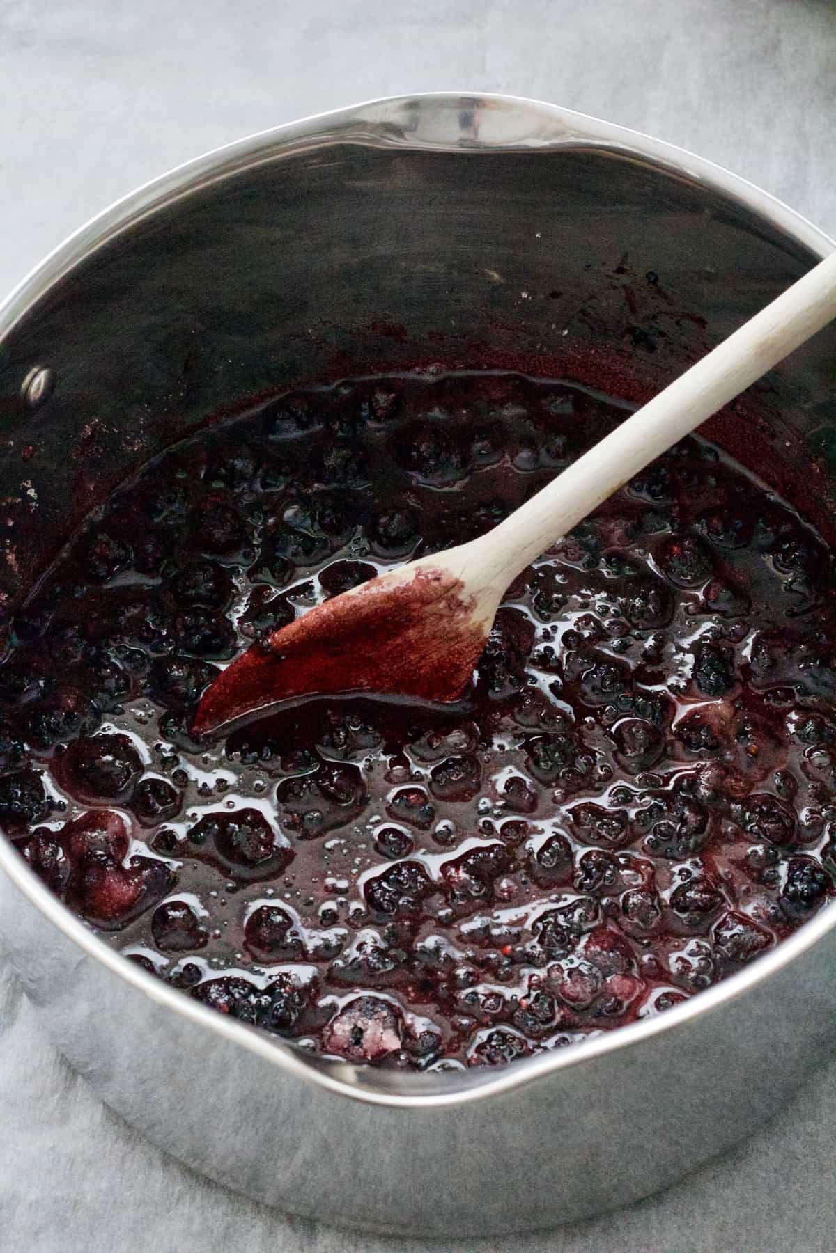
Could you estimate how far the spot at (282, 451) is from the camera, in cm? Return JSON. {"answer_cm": 52.5}
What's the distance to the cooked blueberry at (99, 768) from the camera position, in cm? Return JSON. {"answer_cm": 47.0}
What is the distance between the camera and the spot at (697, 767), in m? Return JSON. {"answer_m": 0.470}
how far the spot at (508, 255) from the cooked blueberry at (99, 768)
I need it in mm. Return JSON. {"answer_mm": 164}
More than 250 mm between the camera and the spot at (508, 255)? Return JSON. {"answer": true}
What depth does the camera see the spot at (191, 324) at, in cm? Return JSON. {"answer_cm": 50.5}
